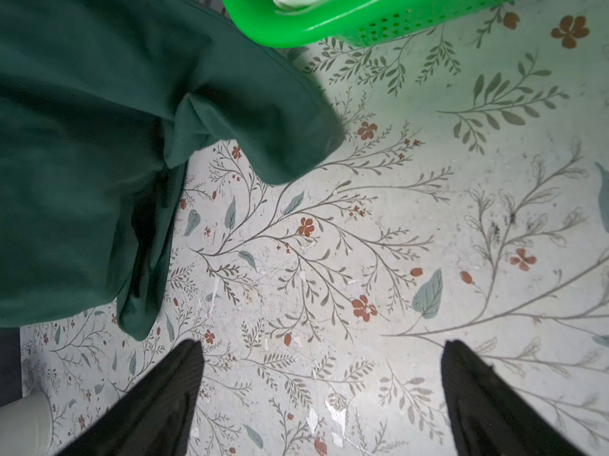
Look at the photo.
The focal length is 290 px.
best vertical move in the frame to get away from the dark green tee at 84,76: down
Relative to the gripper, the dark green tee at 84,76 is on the left.
